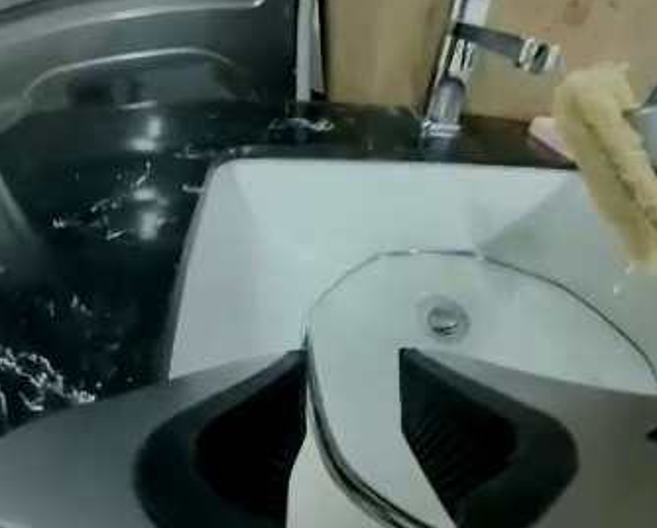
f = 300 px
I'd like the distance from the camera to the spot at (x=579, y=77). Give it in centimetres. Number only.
7.5
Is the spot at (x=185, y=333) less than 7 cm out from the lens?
no
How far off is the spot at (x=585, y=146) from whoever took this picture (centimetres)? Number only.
8.8
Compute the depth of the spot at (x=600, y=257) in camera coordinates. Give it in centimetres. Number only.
27.7
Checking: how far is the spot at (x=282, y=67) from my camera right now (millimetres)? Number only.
378
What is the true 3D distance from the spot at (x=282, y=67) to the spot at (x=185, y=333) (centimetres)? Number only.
39.8
